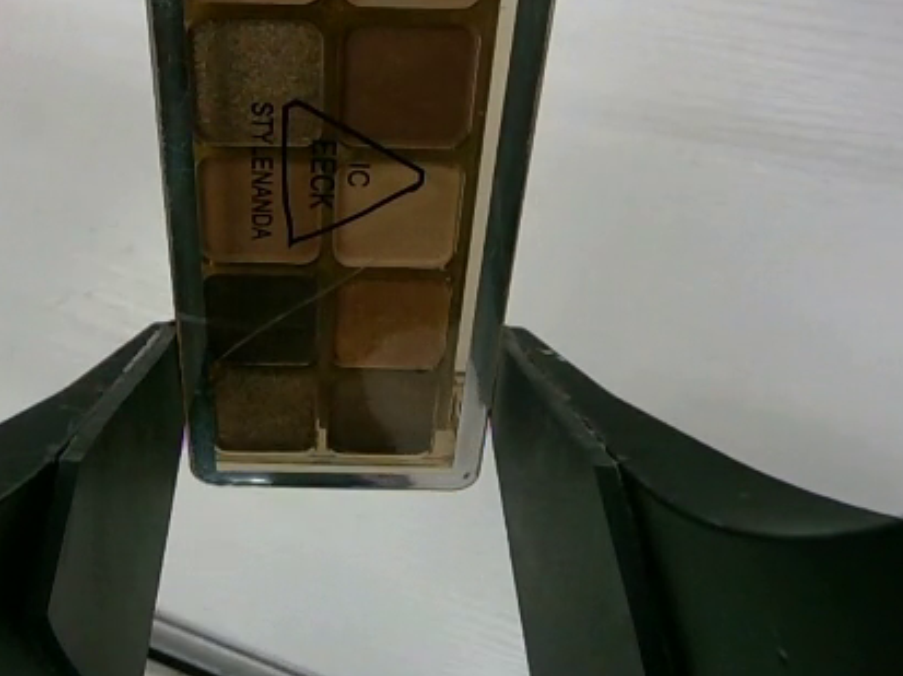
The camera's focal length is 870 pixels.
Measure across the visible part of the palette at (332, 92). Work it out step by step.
Physical size ~ 4.9 cm
Edge pixels: (158, 92), (534, 92)
Apparent size = 534 - 158 = 376 px
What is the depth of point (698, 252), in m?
0.264
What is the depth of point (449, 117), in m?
0.115
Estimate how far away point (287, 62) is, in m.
0.111
